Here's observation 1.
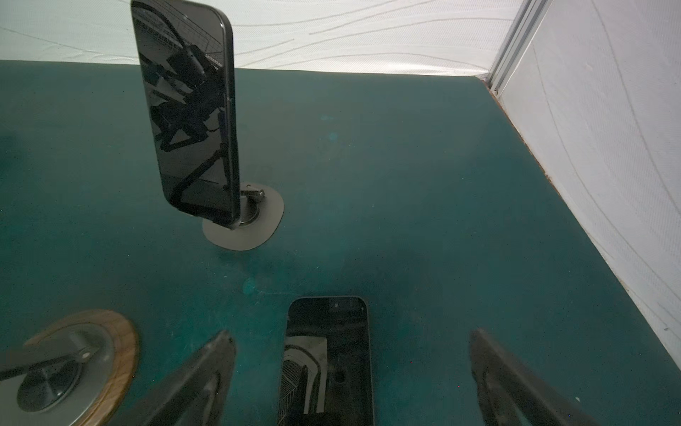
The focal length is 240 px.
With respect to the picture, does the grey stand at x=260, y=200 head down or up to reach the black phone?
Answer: up
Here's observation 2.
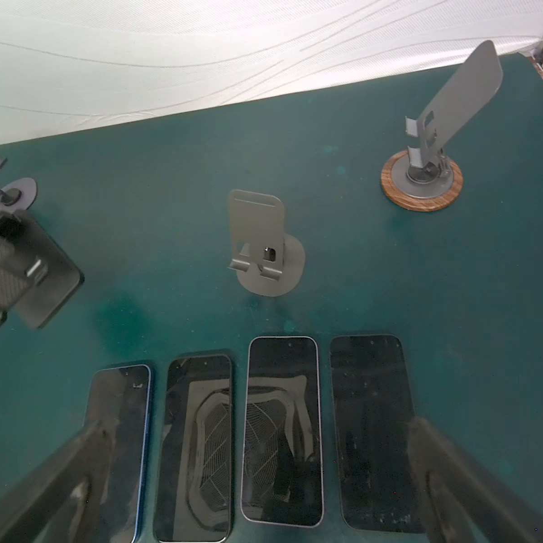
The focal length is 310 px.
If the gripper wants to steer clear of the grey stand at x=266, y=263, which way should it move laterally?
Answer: left
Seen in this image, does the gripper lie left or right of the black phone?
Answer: left
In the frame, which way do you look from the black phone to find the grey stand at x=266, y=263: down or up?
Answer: up
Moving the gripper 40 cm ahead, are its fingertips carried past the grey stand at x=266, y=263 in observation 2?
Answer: yep
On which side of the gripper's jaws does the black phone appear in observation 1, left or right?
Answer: left
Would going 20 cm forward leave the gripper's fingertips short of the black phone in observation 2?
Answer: nope
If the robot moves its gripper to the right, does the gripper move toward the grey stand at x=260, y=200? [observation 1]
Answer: nope
